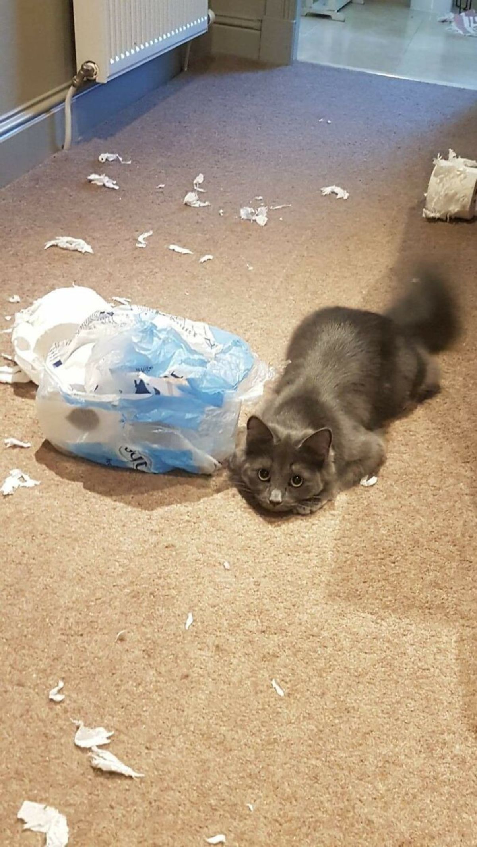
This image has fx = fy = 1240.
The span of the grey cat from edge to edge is 0.17m.
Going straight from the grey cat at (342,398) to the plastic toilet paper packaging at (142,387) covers 0.25m.
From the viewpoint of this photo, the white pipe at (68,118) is 2.17m away.
